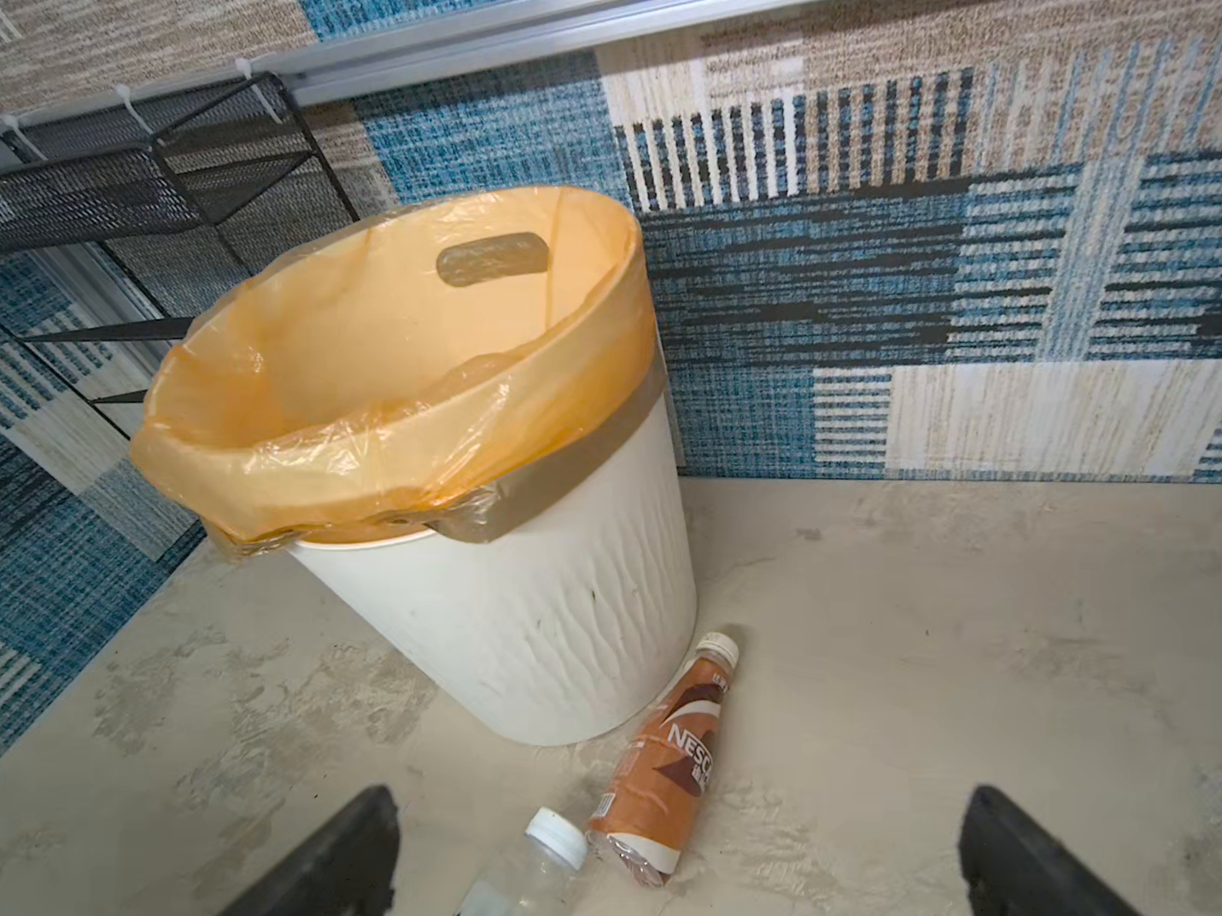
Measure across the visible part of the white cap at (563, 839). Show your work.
Real span ≈ 3.9 cm
Edge pixels: (533, 817), (586, 856)
Span in the image = √((586 − 533)² + (856 − 817)²) = 66 px
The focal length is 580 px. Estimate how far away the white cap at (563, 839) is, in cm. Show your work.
Depth = focal length × real span ÷ span in the image = 580 × 3.9 ÷ 66 = 34.3 cm
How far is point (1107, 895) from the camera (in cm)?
7.1
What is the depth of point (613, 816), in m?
0.337
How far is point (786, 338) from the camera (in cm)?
51.4
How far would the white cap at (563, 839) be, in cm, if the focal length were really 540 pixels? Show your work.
Depth = focal length × real span ÷ span in the image = 540 × 3.9 ÷ 66 = 31.9 cm
